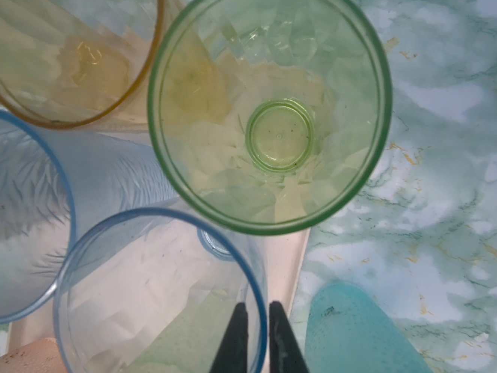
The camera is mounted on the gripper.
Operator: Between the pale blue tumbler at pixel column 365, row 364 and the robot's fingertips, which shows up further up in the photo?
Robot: The robot's fingertips.
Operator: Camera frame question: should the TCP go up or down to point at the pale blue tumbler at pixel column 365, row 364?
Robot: Down.
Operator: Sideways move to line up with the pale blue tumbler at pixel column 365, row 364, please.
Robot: 2.2in to the right.
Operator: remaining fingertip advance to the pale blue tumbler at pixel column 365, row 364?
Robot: 0.4in.
